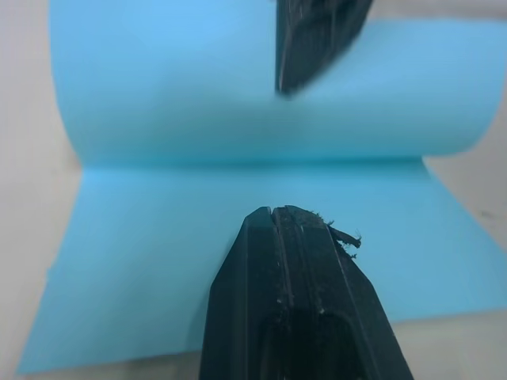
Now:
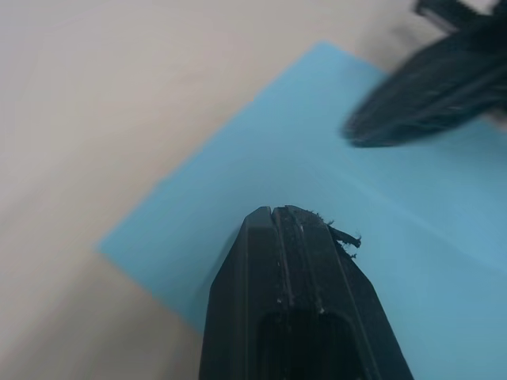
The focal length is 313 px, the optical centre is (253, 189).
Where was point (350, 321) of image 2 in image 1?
on the gripper
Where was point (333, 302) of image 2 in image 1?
on the gripper
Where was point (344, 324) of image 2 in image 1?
on the gripper
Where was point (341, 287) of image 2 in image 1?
on the gripper
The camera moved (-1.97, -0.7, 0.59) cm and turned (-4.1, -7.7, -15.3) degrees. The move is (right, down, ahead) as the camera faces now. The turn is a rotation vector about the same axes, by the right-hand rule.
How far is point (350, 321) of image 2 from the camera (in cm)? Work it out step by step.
In image 1: it moves with the camera, so can't triangulate
Depth ≈ 5.6 cm
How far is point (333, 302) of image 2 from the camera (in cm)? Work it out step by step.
In image 1: it moves with the camera, so can't triangulate
Depth ≈ 5.8 cm
